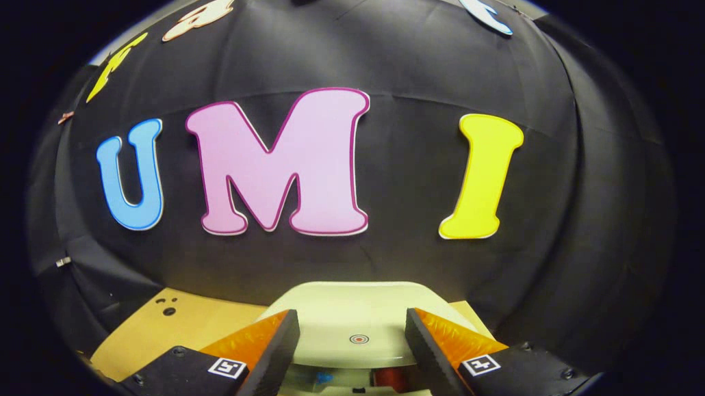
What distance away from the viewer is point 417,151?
37.2 cm

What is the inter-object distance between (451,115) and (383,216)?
253 millimetres

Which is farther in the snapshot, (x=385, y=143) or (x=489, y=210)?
(x=489, y=210)

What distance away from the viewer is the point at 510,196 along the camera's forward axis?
1.308ft

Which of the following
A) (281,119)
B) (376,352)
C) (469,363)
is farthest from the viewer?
(281,119)

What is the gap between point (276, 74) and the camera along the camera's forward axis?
319mm

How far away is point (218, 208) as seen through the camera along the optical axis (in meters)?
0.392

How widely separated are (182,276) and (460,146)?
828 mm

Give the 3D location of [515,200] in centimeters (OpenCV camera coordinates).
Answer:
(36.9, -0.7, 40.2)

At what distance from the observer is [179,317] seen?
1.429ft

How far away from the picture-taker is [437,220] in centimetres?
41.8

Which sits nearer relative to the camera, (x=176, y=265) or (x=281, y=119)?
(x=281, y=119)

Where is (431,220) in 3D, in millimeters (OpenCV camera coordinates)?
(158, 48, 418)

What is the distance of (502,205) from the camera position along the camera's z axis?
406 mm

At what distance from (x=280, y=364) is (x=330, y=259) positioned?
0.373m

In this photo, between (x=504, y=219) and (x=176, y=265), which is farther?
(x=176, y=265)

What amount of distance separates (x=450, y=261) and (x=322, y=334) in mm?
402

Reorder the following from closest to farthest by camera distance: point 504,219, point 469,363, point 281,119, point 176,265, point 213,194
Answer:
point 469,363
point 281,119
point 213,194
point 504,219
point 176,265

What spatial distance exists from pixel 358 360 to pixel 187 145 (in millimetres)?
488

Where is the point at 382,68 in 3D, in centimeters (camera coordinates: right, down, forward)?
(5.3, -26.1, 32.3)

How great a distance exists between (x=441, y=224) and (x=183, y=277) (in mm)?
741

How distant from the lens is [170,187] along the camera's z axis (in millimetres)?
370

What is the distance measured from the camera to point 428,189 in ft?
1.299
